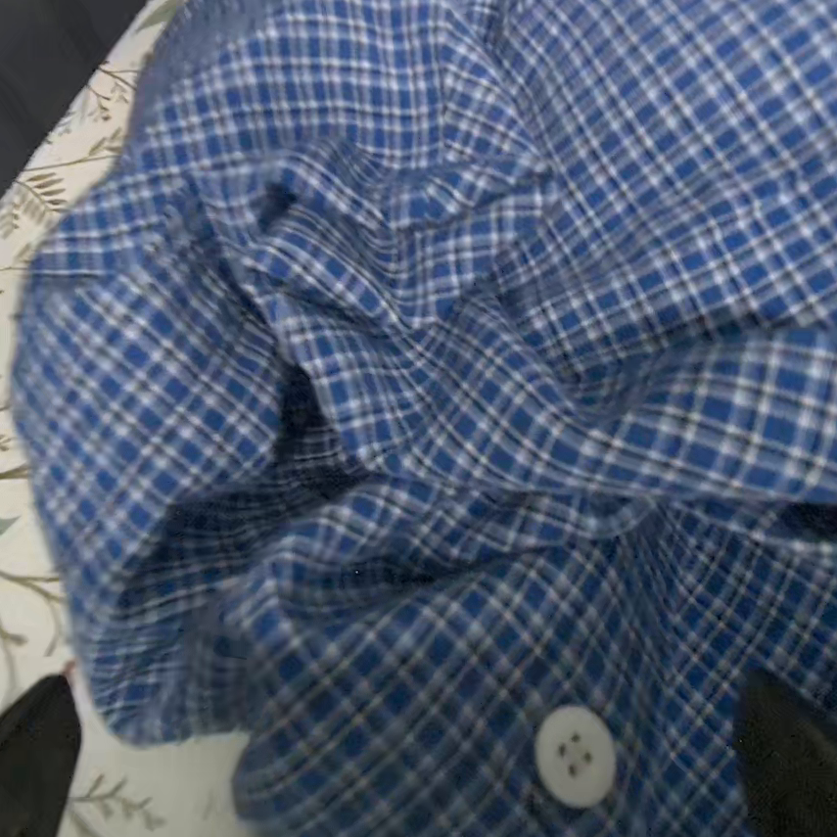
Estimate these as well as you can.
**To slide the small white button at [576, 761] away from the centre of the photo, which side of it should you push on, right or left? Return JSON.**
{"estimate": "left"}

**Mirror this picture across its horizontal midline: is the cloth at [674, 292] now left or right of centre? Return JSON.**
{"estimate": "right"}

